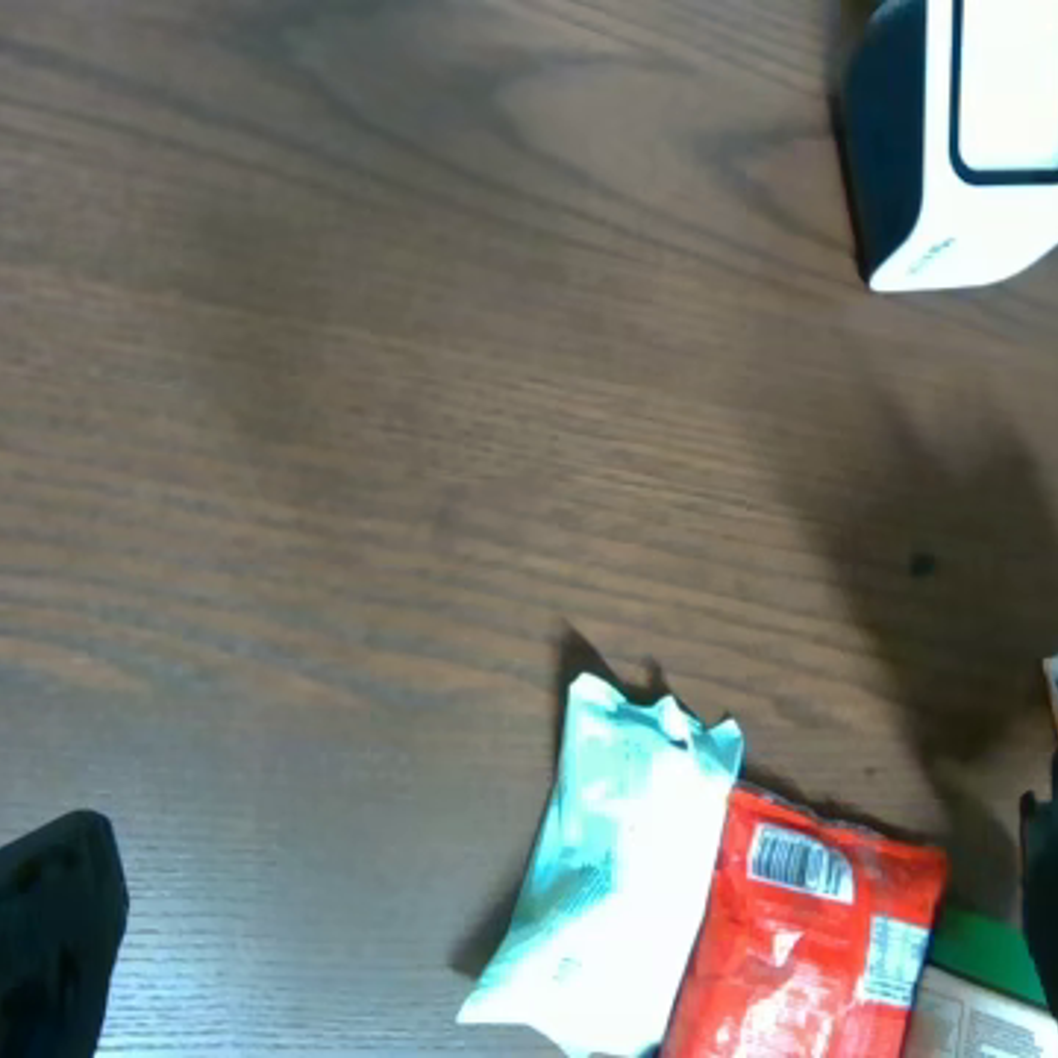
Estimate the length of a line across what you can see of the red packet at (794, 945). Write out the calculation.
Real span ≈ 8.7 cm
Endpoints: (705, 922), (915, 978)
Span in the image = sqrt((915 - 705)^2 + (978 - 922)^2) = 217 px
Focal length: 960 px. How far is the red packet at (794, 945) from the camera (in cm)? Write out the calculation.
Depth = focal length * real span / span in the image = 960 * 8.7 / 217 = 38.5 cm
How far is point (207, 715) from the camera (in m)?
0.332
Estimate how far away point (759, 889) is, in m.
0.360
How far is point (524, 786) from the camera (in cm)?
36.3
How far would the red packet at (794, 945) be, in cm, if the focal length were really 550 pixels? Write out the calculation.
Depth = focal length * real span / span in the image = 550 * 8.7 / 217 = 22.1 cm
